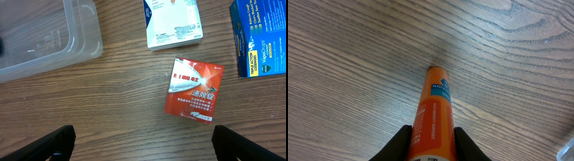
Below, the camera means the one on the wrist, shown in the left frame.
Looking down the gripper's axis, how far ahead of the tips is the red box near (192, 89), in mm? ~114 mm
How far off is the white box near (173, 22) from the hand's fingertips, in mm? ~171 mm
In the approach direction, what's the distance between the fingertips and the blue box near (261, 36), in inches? ~4.9 in
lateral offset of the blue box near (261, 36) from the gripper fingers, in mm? Right 156 mm
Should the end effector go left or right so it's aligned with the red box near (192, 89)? Right
